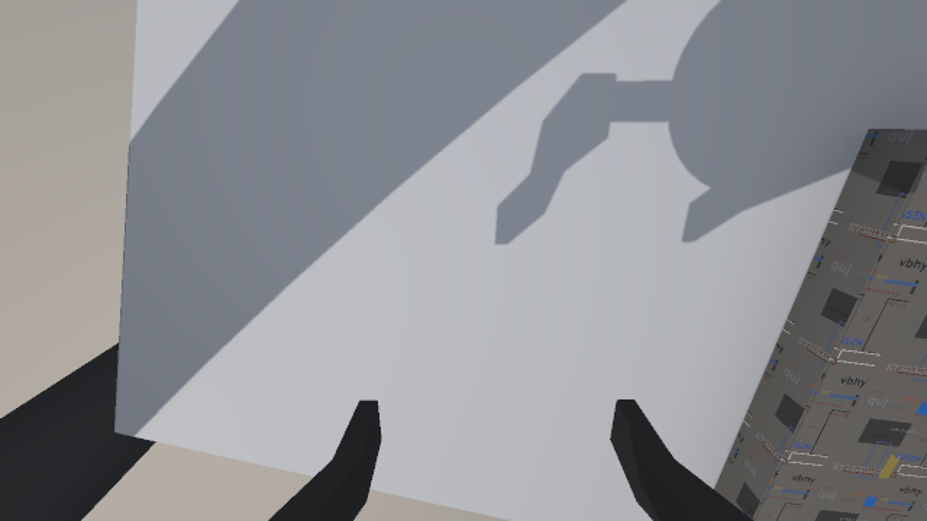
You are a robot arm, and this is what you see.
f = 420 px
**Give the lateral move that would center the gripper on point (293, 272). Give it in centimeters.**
left 9.1

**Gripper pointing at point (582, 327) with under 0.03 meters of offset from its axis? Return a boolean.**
False

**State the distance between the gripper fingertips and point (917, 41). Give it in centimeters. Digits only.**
22.5

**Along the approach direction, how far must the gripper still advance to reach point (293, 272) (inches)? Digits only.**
2.9

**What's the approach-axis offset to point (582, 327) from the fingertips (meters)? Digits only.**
0.074

